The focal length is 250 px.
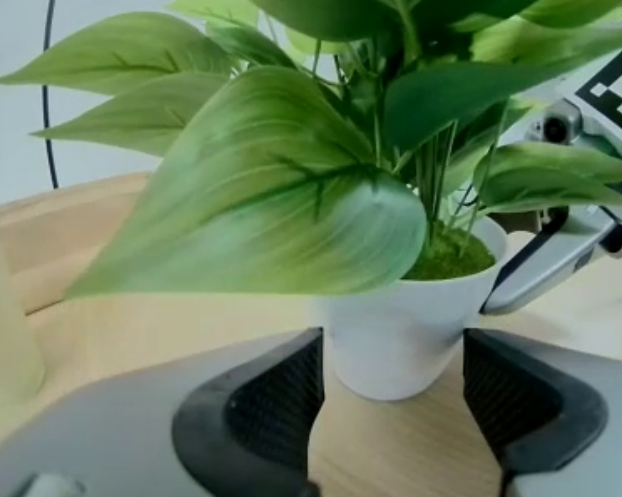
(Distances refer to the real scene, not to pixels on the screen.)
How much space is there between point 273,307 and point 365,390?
0.309 ft

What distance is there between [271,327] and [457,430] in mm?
129

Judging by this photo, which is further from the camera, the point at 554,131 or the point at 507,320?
the point at 507,320

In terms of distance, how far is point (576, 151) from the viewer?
59 millimetres

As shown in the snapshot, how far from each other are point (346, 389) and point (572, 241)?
0.143 meters

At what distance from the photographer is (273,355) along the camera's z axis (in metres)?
0.079

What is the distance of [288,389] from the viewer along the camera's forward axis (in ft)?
0.257

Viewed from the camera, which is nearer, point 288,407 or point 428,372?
point 288,407

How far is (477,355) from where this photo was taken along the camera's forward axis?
2.81 inches

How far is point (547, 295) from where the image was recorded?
0.543ft

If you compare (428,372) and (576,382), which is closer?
(576,382)

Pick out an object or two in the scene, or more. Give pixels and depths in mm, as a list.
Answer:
- white pot (390, 338): 97 mm

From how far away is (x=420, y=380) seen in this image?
0.383 feet

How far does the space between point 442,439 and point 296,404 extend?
0.080m

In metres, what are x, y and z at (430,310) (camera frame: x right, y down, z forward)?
(0.042, 0.024, 0.084)

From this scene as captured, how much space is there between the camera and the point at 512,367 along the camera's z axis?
0.051 m

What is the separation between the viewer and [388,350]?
102 millimetres

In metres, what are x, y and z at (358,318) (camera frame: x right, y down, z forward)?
(0.018, 0.028, 0.098)
